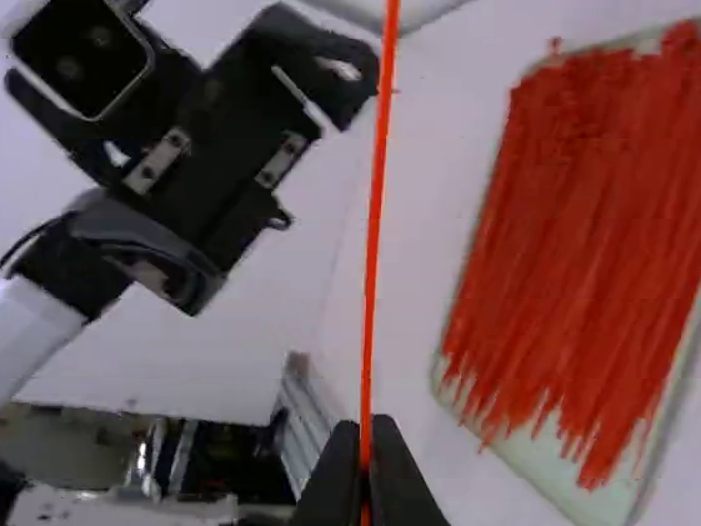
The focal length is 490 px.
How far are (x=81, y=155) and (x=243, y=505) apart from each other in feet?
3.648

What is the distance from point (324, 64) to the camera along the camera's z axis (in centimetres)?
22.2

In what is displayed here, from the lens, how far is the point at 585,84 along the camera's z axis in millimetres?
432

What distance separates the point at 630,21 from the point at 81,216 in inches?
17.76

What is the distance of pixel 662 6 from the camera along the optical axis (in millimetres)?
386

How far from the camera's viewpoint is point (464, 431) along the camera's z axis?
487 millimetres

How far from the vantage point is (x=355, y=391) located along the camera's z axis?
2.397 ft

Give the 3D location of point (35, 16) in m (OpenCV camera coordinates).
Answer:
(-0.118, -0.092, 0.185)

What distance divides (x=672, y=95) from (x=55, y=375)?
0.913 metres

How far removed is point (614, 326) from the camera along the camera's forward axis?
0.353m

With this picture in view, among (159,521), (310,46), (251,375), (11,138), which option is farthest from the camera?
(251,375)

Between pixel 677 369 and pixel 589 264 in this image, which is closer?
pixel 677 369

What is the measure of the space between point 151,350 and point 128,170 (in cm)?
70.2

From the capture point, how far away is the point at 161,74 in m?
0.227

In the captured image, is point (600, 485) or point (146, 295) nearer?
point (600, 485)

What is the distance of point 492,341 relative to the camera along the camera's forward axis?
1.551 ft

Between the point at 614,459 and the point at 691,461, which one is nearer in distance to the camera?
the point at 691,461

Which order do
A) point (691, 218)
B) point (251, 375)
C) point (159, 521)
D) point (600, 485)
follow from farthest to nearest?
point (251, 375) > point (159, 521) > point (600, 485) > point (691, 218)

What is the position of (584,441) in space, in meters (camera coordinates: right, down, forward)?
(0.174, 0.133, 0.358)

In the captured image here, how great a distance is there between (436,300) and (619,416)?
0.274 metres

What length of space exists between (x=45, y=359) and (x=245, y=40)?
242 millimetres

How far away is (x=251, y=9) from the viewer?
2.691 ft

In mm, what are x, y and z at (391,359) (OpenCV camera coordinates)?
(55, 129, 655)
